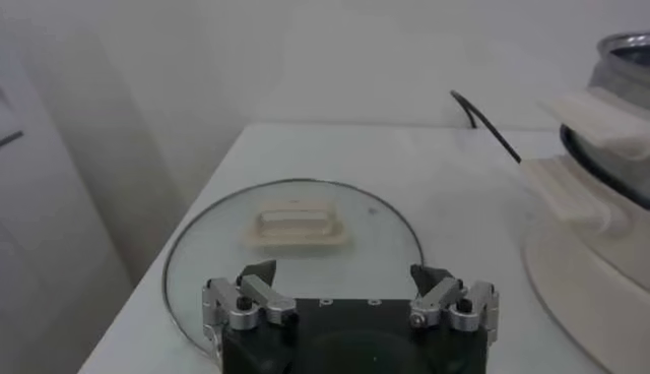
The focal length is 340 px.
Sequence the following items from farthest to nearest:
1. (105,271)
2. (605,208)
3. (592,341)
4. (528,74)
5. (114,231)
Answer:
1. (114,231)
2. (105,271)
3. (528,74)
4. (592,341)
5. (605,208)

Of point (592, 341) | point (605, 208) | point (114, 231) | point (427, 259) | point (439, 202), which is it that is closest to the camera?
point (605, 208)

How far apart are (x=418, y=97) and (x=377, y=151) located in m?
0.151

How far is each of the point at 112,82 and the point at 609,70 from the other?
28.84 inches

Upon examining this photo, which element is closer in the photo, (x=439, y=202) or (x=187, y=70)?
(x=439, y=202)

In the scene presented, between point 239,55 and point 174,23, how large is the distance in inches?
4.58

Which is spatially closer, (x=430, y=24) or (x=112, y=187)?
(x=430, y=24)

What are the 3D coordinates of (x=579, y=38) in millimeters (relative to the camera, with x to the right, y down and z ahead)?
(421, -250, 551)

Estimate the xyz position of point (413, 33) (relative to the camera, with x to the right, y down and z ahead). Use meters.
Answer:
(0.147, -0.262, 0.561)

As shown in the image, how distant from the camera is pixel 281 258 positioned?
360mm

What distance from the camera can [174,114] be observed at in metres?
0.659

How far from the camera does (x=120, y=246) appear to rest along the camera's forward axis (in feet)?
2.866

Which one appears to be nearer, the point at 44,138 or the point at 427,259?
the point at 427,259

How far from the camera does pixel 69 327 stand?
1.896 feet

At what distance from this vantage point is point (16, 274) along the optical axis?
485 millimetres

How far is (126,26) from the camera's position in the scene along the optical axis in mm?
569

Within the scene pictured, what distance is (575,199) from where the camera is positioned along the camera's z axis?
241mm

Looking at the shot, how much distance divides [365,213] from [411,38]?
1.099ft

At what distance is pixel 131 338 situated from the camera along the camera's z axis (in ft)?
0.958

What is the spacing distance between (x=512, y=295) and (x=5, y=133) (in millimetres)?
674

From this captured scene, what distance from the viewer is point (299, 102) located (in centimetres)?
63.8

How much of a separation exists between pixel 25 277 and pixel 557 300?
692mm

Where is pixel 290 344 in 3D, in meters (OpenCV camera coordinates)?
(-0.014, 0.062, 0.133)
